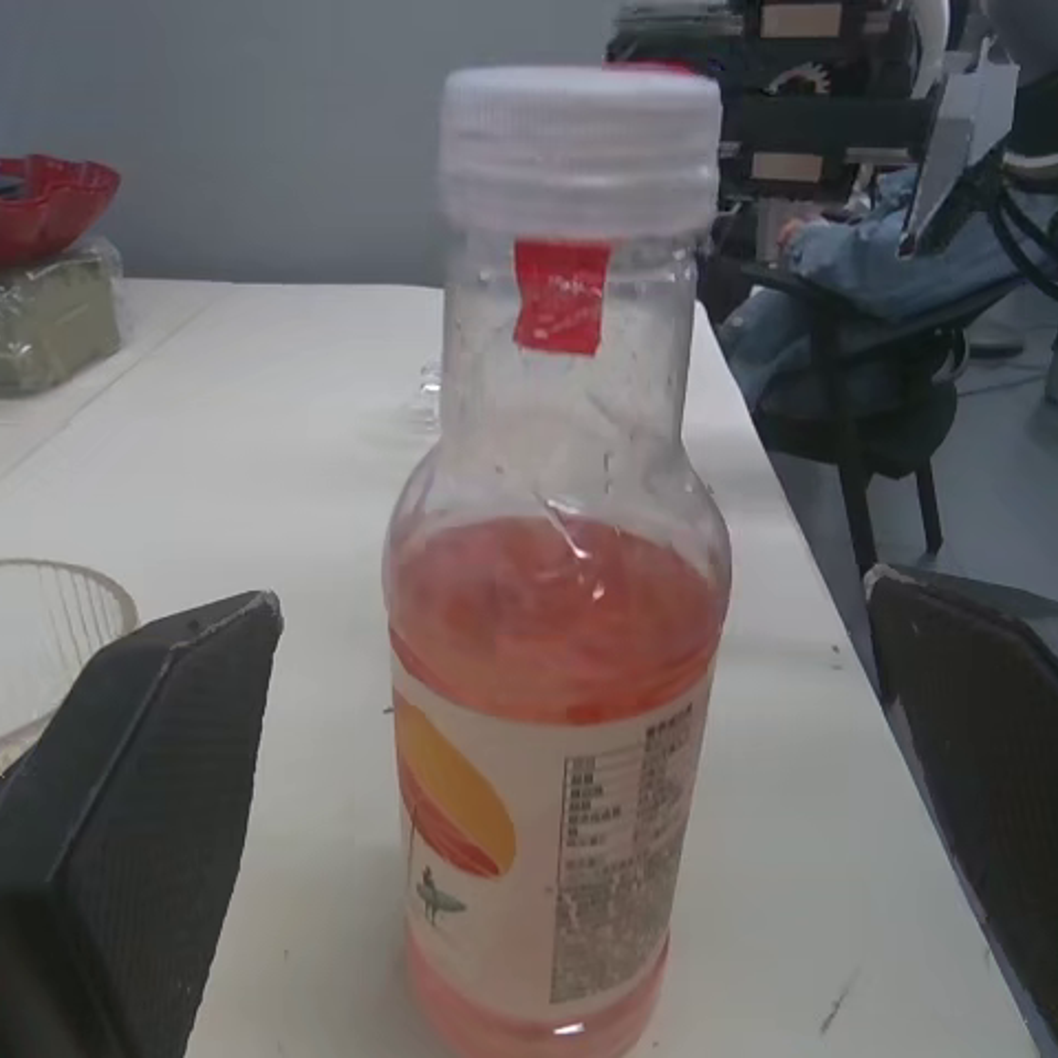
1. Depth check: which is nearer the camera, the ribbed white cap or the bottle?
the ribbed white cap
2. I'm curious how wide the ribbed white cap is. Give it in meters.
roughly 0.019 m
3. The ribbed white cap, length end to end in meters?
roughly 0.036 m
